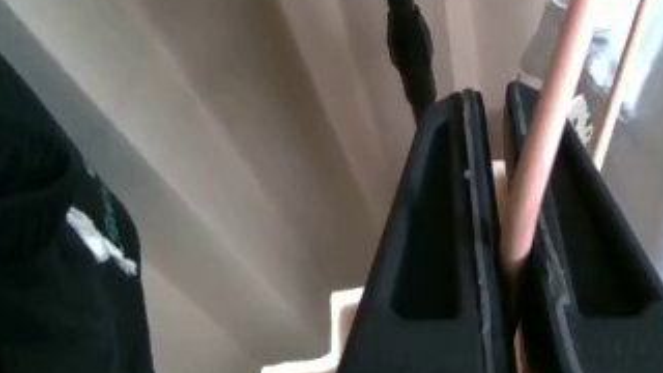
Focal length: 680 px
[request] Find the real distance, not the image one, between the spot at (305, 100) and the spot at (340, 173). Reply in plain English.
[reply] Straight line: 16.3 cm.
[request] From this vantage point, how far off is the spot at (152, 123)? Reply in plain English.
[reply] Maybe 73.7 cm.
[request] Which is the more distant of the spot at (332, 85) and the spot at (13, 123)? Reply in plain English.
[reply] The spot at (332, 85) lies farther out.
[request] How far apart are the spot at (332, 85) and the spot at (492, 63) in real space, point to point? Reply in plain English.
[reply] Best guess: 28.2 cm.
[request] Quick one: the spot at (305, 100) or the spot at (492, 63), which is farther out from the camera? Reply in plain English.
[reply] The spot at (492, 63) is further.
